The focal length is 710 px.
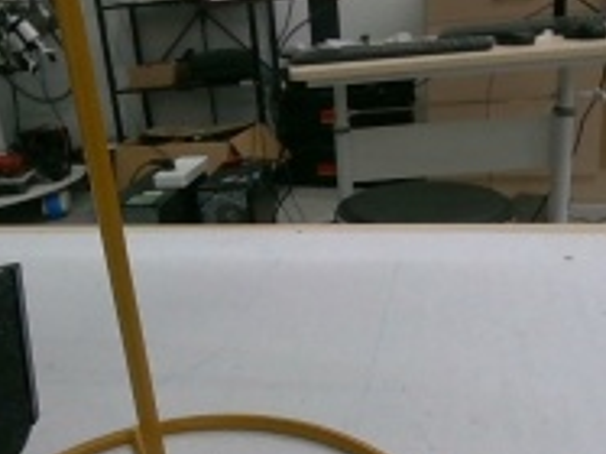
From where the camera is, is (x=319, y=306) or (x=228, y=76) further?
(x=228, y=76)

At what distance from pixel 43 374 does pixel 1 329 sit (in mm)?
248

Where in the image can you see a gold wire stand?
[131, 335]

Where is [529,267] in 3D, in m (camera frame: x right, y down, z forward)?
(0.123, 0.023, 0.392)

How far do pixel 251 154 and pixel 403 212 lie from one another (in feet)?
5.391

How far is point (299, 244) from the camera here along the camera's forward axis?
1.502 ft

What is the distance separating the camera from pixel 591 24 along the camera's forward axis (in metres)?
1.657

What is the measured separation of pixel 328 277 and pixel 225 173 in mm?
1637

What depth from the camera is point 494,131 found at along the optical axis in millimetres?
1989

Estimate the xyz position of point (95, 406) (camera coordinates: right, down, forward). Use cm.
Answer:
(-8.6, 7.4, 28.3)

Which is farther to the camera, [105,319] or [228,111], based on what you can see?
[228,111]

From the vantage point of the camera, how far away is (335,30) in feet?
6.331

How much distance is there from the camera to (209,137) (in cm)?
288.1

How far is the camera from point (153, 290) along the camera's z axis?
403mm

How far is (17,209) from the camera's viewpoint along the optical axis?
2984mm

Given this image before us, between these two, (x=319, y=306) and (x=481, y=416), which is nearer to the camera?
(x=481, y=416)

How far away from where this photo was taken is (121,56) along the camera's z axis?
3.433 metres

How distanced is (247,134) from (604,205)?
1358mm
